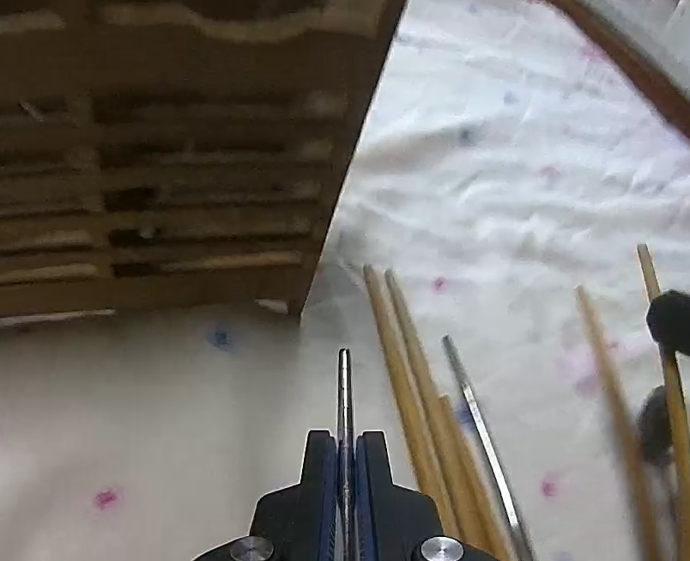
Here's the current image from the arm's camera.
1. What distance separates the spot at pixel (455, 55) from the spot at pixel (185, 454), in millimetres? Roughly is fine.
Approximately 341mm.
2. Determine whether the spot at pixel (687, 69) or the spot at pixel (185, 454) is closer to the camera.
The spot at pixel (185, 454) is nearer the lens.
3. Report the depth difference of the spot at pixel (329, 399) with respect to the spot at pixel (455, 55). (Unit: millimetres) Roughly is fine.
About -192mm.
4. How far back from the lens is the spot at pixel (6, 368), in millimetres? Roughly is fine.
155mm.
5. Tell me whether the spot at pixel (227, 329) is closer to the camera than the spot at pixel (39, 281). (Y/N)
N
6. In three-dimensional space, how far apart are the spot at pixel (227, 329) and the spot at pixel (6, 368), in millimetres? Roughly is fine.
Around 83mm.
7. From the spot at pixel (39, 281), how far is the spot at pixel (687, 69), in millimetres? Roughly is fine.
That's roughly 588mm.
